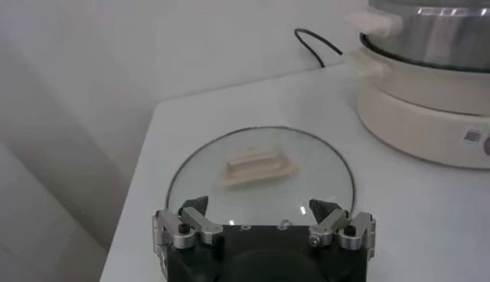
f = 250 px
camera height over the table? The lens's height over the table is 29.9 centimeters.
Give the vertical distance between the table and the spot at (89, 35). Measured up from the table, the spot at (89, 35) is at 18.8 centimeters.
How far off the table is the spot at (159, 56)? Measured up from the table, the spot at (159, 56) is at 11.3 centimeters.
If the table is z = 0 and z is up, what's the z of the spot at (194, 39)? Relative to the table, the height of the spot at (194, 39) is 13.4 centimeters.
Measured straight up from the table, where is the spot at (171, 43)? Relative to the table, the height of the spot at (171, 43) is 13.7 centimeters.
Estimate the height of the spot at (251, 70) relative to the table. Relative to the table, the height of the spot at (251, 70) is 3.2 centimeters.
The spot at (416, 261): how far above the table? The spot at (416, 261) is 0.0 centimeters above the table.
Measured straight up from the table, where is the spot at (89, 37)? The spot at (89, 37) is 18.5 centimeters above the table.
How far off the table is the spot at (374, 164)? Measured up from the table, the spot at (374, 164) is at 0.0 centimeters.
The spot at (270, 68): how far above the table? Relative to the table, the height of the spot at (270, 68) is 2.6 centimeters.
